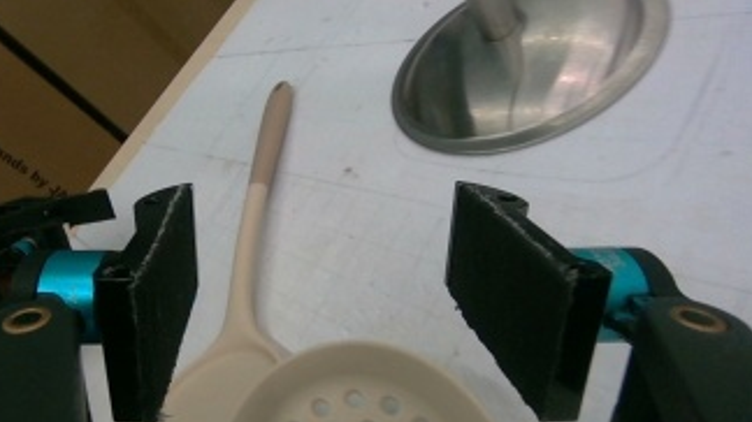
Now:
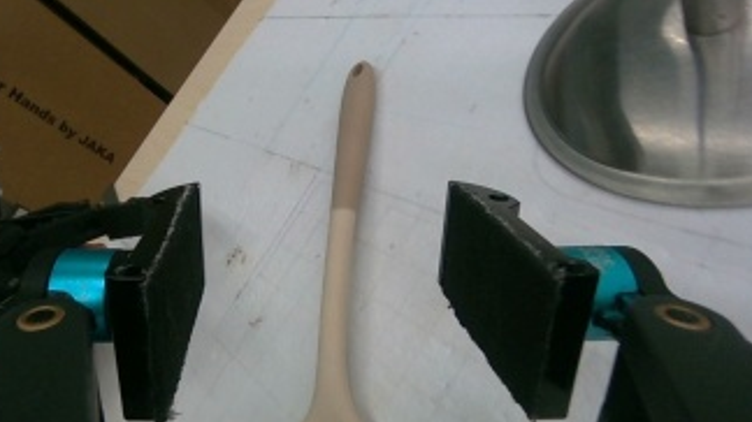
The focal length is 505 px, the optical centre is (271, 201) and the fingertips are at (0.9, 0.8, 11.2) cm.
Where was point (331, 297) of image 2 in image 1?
[242, 247]
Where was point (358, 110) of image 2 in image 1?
[276, 114]
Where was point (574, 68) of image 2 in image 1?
[424, 72]
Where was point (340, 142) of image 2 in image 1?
[259, 138]
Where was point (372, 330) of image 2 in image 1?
[275, 273]
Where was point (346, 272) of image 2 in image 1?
[256, 229]
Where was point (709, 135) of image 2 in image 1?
[516, 105]
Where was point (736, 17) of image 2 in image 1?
[512, 28]
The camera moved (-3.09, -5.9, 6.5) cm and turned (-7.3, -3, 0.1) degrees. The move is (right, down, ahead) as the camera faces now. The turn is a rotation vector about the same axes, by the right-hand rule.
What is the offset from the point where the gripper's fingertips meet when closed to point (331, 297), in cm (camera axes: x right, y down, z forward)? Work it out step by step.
In image 1: (242, 247)
Lens distortion: small
With the camera's turn undone = (242, 247) rotated by (7.3, 3, -0.1) degrees = (269, 183)
Shift in y = 183 - 297 = -114 px
Pixels from centre = 183 - 201 = -18 px
Depth = (focal length * move down - pixels from centre * move ahead) / shift = (505 * (-5.9) - (-18) * 6.5) / (-114) = (-2979.5 - (-117)) / (-114) = -2862.5 / (-114) = 25.1 cm
Right of the camera = (x - centre x) * depth / focal length = (331 - 271) * 25.1 / 505 = 3.0 cm
Down from the camera = (y - centre y) * depth / focal length = (297 - 201) * 25.1 / 505 = 4.8 cm
Offset = (right, down, depth) - fingertips = (3.0, 4.8, 25.1) - (0.9, 0.8, 11.2) = (2.1, 4.0, 13.9) cm
Is that point where the fingertips would close? no
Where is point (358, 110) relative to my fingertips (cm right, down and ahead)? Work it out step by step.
In image 1: (276, 114)
Lens distortion: small
With the camera's turn undone = (276, 114) rotated by (7.3, 3, -0.1) degrees = (303, 46)
Shift in y = 46 - 110 = -64 px
Pixels from centre = 46 - 201 = -155 px
Depth = (focal length * move down - pixels from centre * move ahead) / shift = (505 * (-5.9) - (-155) * 6.5) / (-64) = (-2979.5 - (-1007.5)) / (-64) = -1972 / (-64) = 30.8 cm
Right of the camera = (x - centre x) * depth / focal length = (358 - 271) * 30.8 / 505 = 5.3 cm
Down from the camera = (y - centre y) * depth / focal length = (110 - 201) * 30.8 / 505 = -5.6 cm
Offset = (right, down, depth) - fingertips = (5.3, -5.6, 30.8) - (0.9, 0.8, 11.2) = (4.4, -6.4, 19.6) cm
Is that point where the fingertips would close? no
